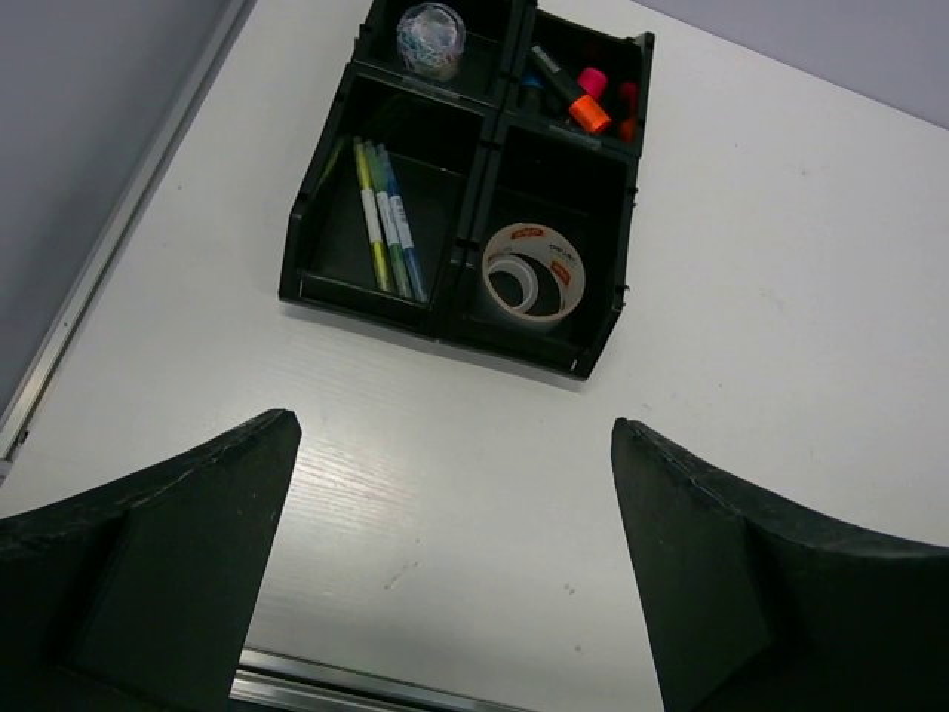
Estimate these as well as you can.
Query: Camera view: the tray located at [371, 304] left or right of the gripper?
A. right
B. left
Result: B
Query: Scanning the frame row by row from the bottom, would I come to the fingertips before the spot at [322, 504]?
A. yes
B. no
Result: B
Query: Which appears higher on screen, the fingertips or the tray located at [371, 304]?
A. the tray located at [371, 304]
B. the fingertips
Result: A
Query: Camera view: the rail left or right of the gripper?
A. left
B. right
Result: A
